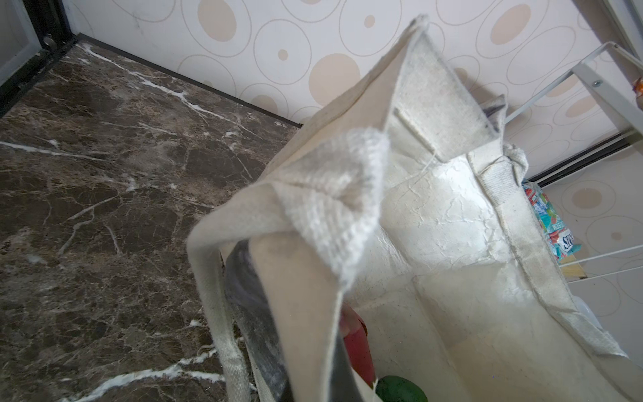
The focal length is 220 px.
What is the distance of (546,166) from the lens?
70.2 centimetres

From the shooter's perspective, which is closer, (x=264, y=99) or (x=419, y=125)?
(x=419, y=125)

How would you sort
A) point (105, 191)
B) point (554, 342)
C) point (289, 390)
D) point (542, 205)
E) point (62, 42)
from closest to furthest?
point (289, 390)
point (554, 342)
point (105, 191)
point (62, 42)
point (542, 205)

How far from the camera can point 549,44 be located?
421mm

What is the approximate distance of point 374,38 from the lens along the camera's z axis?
399 millimetres

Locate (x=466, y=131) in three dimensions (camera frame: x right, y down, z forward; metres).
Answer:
(0.077, -0.034, 0.116)

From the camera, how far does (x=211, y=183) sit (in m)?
0.328

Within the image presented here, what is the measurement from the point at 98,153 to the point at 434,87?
366mm

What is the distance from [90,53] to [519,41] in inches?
28.24

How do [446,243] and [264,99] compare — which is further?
[264,99]

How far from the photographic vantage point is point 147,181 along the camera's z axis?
0.941 ft

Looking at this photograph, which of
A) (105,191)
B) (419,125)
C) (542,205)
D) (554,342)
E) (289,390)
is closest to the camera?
(289,390)

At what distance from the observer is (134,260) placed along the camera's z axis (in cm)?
24.3

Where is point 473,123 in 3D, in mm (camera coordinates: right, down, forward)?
(78, -37, 112)

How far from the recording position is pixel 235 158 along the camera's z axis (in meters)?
0.371

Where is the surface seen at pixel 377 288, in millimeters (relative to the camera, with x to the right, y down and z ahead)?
(84, 114, 315)

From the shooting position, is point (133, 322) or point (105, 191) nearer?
point (133, 322)

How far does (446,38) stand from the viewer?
0.406 m

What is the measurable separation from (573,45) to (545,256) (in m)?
0.460

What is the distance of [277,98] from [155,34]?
217 mm

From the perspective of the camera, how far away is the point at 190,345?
0.762ft

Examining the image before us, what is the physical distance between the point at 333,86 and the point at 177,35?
282mm

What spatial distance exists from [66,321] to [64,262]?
0.170ft
